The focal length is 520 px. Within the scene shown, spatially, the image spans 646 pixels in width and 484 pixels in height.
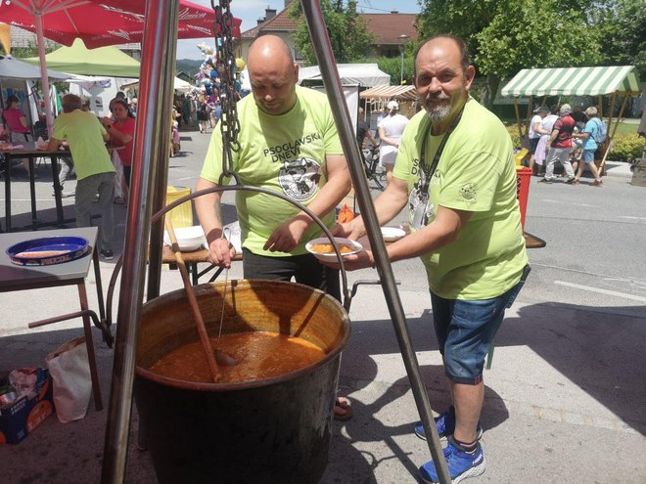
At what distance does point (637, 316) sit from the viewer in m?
4.25

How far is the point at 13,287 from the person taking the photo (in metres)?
2.47

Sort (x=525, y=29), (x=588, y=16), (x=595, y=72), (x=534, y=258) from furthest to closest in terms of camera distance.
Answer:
1. (x=588, y=16)
2. (x=525, y=29)
3. (x=595, y=72)
4. (x=534, y=258)

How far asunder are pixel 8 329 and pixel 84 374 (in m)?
1.47

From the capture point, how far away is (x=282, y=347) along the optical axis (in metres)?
2.02

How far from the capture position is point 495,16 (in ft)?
85.3

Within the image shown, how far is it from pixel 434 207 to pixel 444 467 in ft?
3.28

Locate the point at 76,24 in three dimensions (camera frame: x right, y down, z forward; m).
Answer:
(-3.63, -3.21, 7.68)

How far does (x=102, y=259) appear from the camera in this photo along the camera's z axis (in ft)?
18.3

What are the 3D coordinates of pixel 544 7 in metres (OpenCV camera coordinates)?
(10.68, -11.32, 25.08)

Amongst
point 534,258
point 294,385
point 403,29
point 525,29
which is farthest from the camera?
point 403,29

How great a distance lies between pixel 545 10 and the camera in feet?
82.4

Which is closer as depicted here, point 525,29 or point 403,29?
point 525,29

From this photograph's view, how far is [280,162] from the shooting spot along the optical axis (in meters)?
2.42

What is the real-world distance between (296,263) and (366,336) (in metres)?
1.49

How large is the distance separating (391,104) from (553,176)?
16.1 ft

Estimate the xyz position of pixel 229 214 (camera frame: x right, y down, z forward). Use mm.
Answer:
(-1385, -406, 7715)

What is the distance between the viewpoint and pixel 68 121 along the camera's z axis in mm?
5789

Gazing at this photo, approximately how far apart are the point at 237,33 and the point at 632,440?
5.48 meters

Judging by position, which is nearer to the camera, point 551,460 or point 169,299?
point 169,299

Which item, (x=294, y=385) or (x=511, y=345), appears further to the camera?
(x=511, y=345)

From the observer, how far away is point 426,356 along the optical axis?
11.7ft

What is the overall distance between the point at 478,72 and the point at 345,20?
21.0m
